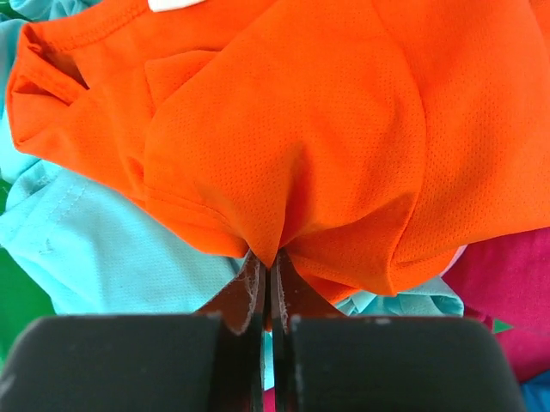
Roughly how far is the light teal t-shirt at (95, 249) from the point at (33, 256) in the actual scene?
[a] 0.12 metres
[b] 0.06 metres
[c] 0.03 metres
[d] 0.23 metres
[c] 0.03 metres
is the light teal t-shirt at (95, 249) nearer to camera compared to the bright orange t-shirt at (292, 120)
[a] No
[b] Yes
[a] No
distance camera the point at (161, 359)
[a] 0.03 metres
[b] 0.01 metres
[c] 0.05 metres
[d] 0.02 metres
[a] 0.03 metres
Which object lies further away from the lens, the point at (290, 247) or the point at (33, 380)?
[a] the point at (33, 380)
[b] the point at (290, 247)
[b] the point at (290, 247)
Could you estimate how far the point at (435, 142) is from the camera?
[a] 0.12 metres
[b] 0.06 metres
[a] 0.12 metres
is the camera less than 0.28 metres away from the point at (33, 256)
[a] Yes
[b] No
[a] Yes
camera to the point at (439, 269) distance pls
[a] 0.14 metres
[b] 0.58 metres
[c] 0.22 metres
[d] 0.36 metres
[a] 0.14 metres
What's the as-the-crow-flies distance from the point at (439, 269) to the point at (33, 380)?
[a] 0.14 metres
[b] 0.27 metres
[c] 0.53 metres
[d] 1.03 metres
[a] 0.14 metres
